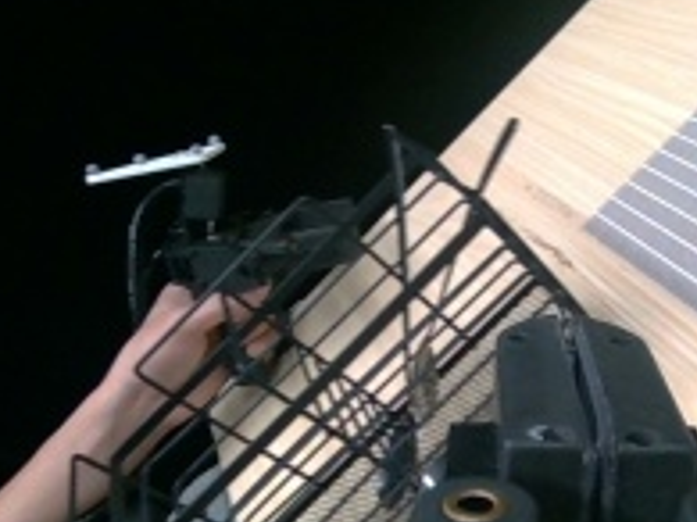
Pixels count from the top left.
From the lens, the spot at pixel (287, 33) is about 44.3 in away.
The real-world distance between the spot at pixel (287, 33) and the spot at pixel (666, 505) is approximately 43.7 in.
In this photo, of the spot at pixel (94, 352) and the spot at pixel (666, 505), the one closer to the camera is the spot at pixel (666, 505).
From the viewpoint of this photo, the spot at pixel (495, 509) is 2.7 in away.
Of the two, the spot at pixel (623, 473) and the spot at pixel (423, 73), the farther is the spot at pixel (423, 73).
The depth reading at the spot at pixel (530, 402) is 3.3 in.
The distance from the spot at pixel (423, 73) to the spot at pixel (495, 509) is 46.2 in.
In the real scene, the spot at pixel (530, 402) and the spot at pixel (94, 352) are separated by 50.7 in, point to point.
